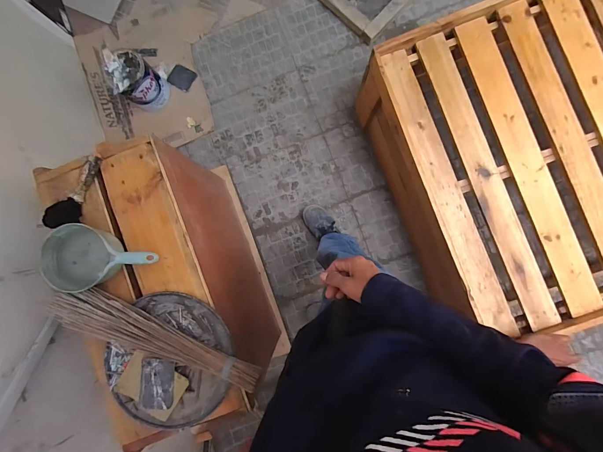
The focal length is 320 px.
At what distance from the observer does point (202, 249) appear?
0.79m

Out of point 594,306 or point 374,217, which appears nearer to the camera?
point 594,306

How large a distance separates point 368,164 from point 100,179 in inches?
37.42

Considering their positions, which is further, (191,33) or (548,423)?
(191,33)

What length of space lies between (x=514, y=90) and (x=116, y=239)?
1.15 m

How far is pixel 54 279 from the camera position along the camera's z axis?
2.205 feet

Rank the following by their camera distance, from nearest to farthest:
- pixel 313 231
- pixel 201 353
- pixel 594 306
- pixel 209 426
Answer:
pixel 201 353
pixel 209 426
pixel 594 306
pixel 313 231

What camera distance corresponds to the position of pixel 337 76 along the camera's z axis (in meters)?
1.35

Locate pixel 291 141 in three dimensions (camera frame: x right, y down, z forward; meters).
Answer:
(-0.043, -0.353, 1.352)

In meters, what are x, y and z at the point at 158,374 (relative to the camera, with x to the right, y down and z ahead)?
(-0.306, 0.318, 0.691)

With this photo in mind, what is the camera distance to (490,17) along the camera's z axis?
95.5cm

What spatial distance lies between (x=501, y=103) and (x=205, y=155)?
107.9 cm

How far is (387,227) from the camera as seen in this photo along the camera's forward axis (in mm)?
1312

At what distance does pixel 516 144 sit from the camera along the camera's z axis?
927mm

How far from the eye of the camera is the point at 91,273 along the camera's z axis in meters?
0.70

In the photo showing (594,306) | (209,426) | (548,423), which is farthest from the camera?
(594,306)

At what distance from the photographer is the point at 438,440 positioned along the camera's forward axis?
0.707 ft

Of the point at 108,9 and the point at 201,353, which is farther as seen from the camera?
the point at 108,9

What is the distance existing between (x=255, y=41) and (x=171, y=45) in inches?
14.10

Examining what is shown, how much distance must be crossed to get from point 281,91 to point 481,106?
0.77 m

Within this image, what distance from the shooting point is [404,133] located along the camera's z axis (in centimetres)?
92.7

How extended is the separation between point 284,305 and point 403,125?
2.698ft

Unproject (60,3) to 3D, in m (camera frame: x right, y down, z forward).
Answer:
(-1.017, -0.939, 1.361)
